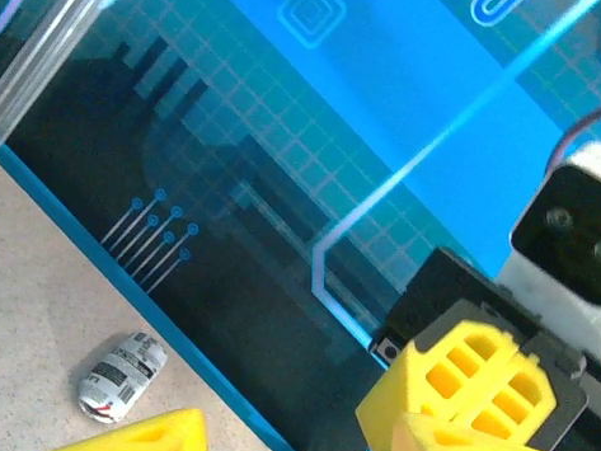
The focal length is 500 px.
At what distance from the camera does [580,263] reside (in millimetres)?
171

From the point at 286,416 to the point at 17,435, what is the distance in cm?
42.5

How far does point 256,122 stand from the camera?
72.1 centimetres

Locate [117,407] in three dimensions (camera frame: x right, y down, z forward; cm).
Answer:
(-19.8, 19.6, 51.7)

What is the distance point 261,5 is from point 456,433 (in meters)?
0.708

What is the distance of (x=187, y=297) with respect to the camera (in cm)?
78.0

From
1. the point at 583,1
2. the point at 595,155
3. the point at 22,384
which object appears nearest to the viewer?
the point at 595,155

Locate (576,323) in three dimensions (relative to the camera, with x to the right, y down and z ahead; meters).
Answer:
(0.105, 0.037, 0.186)

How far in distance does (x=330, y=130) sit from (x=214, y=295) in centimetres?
30.8

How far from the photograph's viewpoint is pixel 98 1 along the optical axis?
726mm

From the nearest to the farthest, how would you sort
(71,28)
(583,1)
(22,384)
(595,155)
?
(595,155) → (22,384) → (583,1) → (71,28)

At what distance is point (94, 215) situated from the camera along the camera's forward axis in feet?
2.595

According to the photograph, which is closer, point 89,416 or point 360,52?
point 89,416

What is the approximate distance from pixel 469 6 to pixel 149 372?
608 millimetres

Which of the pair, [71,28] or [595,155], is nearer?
[595,155]

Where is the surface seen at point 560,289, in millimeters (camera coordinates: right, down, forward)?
(97, 24, 184)

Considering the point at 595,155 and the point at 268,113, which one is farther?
the point at 268,113

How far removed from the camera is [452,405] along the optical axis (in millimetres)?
145

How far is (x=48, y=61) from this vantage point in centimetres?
74.9

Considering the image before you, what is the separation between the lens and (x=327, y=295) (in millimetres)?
736

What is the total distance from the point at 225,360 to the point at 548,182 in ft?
2.257

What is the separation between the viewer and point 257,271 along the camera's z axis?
0.752m

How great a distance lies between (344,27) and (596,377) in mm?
592
